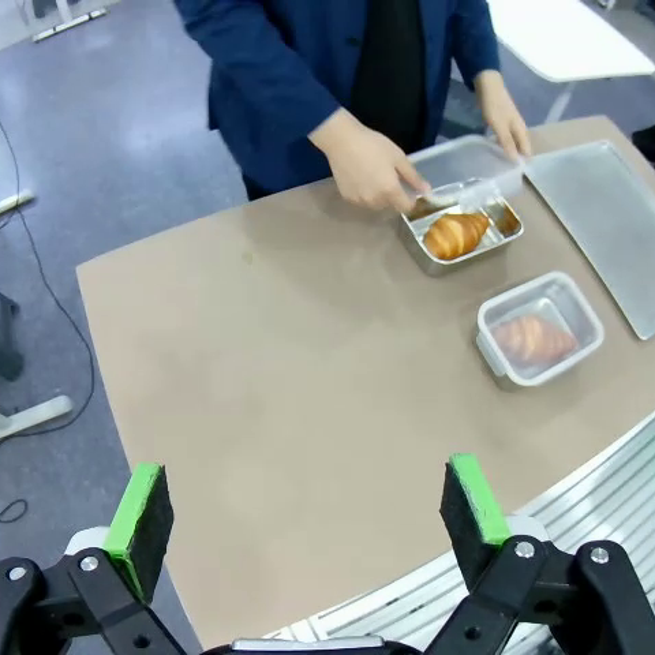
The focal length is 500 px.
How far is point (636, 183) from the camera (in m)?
0.868
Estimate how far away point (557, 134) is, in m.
0.912
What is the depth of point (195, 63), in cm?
228.7
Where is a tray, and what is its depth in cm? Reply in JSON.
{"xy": [651, 269], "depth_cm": 77.6}
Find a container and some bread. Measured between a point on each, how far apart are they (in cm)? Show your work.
Container: pixel (550, 299), depth ≈ 71.4 cm
Bread: pixel (453, 235), depth ≈ 71.6 cm
Difference in the image plane ≈ 18.7 cm
Depth difference = 71.6 − 71.4 = 0.2 cm
Total distance = √(difference in the image plane² + depth difference²) = √(18.7² + 0.2²) = 18.7 cm
